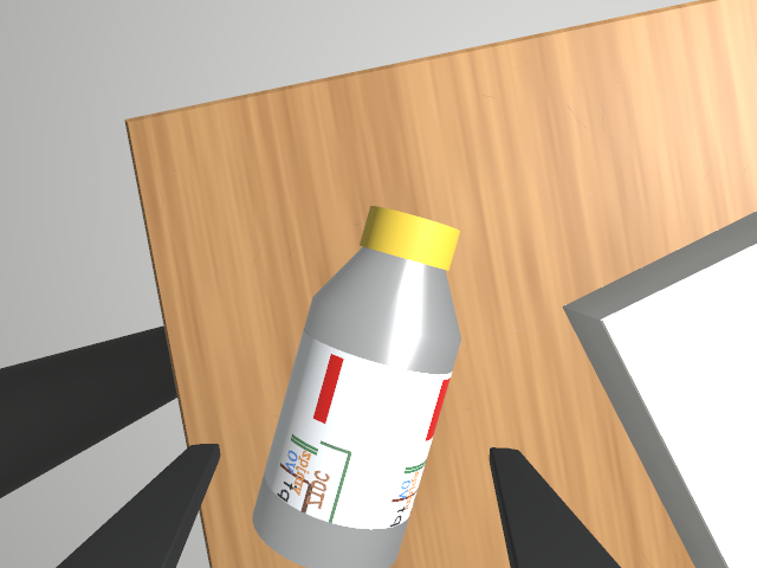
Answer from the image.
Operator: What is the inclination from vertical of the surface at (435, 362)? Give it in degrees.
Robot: About 43°.
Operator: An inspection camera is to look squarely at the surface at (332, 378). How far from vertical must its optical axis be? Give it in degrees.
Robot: About 23°.
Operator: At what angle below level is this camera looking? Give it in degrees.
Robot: About 85°.
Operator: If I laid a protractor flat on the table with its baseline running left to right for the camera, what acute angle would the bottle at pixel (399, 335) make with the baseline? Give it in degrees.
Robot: About 74°.
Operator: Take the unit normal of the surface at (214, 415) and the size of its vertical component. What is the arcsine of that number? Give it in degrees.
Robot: About 90°.
